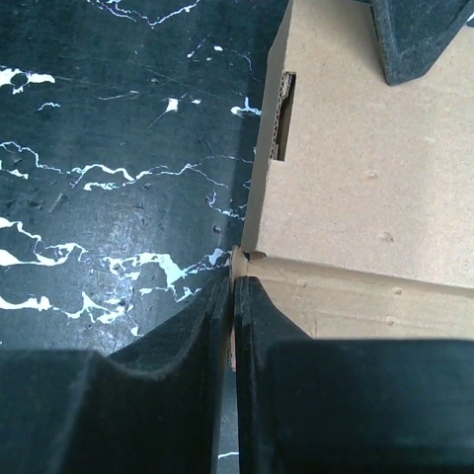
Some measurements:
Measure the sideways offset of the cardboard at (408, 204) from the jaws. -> Right 60 mm
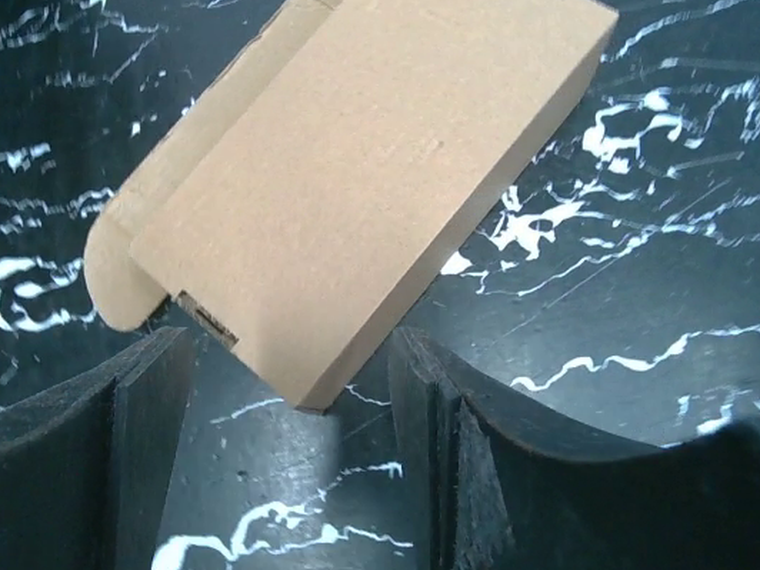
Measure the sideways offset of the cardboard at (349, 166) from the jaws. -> Right 21 mm
